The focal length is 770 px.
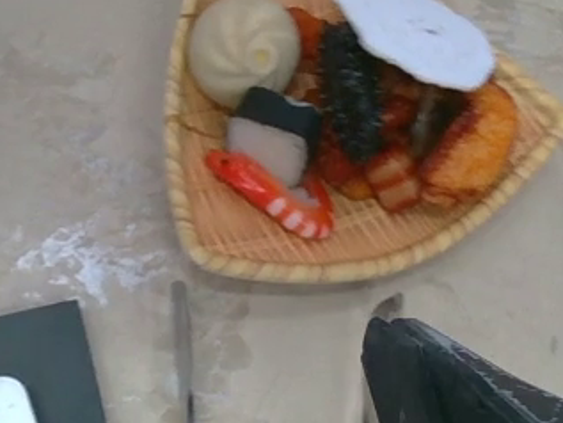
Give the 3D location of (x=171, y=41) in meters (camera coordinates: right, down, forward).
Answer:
(-0.065, -0.098, 0.440)

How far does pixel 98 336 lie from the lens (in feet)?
1.221

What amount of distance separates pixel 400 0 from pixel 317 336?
0.182 metres

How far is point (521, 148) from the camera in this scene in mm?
436

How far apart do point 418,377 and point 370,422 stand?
0.912 feet

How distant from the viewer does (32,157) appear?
0.394 meters

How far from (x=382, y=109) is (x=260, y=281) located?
0.109m

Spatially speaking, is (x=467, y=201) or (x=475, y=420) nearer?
(x=475, y=420)

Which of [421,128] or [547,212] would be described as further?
[547,212]

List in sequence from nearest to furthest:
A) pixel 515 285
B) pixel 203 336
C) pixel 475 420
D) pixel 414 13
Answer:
pixel 475 420
pixel 203 336
pixel 414 13
pixel 515 285

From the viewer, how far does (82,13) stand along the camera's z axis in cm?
43.1

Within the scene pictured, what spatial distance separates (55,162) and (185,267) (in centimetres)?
8.9

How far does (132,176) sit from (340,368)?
148mm

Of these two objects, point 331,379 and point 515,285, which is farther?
point 515,285

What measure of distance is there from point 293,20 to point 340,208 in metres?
0.102

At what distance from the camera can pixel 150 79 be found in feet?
1.404

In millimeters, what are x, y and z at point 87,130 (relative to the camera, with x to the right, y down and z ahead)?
(-106, -44, 408)

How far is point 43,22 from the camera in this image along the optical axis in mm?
423

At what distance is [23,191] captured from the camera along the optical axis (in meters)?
0.387

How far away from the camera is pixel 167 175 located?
0.411 m

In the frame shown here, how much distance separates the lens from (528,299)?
1.450 ft

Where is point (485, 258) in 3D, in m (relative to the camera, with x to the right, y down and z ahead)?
(0.112, 0.026, 0.444)

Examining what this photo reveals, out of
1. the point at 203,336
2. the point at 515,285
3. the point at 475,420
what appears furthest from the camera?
the point at 515,285
